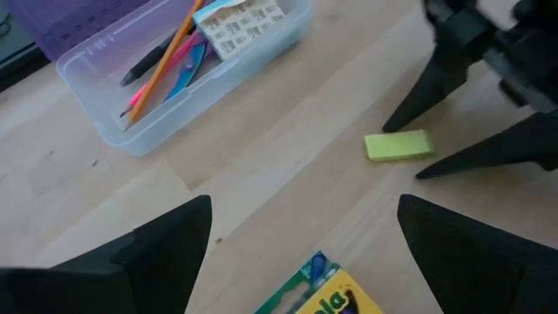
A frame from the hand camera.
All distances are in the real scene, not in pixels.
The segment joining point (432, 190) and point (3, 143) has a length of 382 millimeters.
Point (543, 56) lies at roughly 154 millimeters from the camera.
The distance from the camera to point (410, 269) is 177 millimeters.
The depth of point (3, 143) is 269 millimeters.
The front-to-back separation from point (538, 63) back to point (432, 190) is 42 millimeters.
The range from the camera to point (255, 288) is 184 millimeters.
